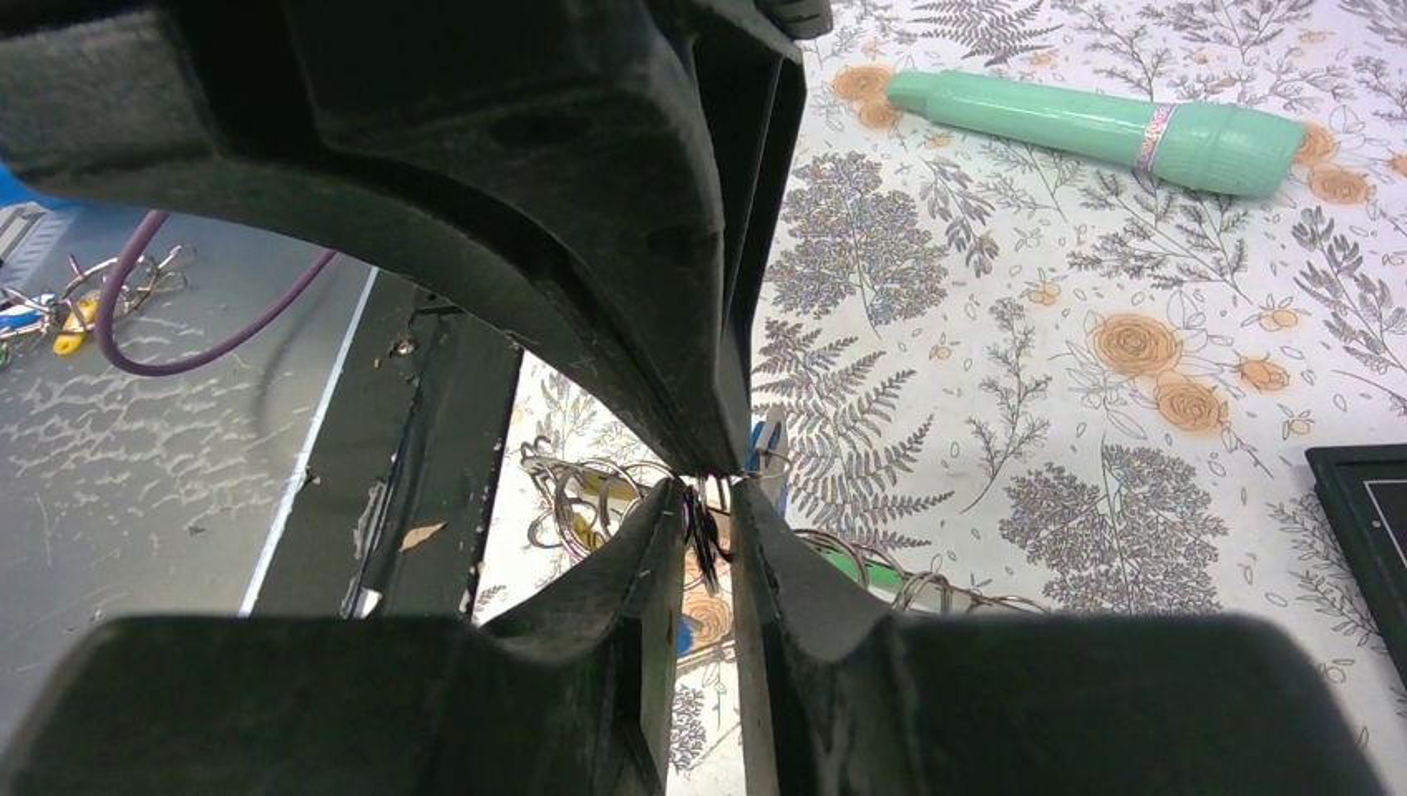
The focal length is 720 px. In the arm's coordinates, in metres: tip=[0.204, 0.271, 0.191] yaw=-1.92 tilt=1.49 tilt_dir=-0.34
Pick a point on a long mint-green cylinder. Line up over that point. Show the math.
Long mint-green cylinder: pixel (1223, 150)
Spot straight below the gripper: (706, 494)
Offset right in the picture ≈ 0.249 m
Offset up in the picture ≈ 0.255 m
Picture right, in the arm's axes = (cos(yaw), sin(yaw)) = (cos(-1.92), sin(-1.92)) = (-0.342, -0.940)
Picture up, in the arm's axes = (-sin(yaw), cos(yaw)) = (0.940, -0.342)
Move = offset right × picture right + offset up × picture up = 0.249 × (-0.342, -0.940) + 0.255 × (0.940, -0.342) = (0.155, -0.321) m
Goal = tip + move = (0.204, 0.271) + (0.155, -0.321) = (0.359, -0.050) m
Length of the move = √(0.155² + (-0.321)²) = 0.356 m
Already lined up (within 0.02 m)? 0.356 ≥ 0.02, so no
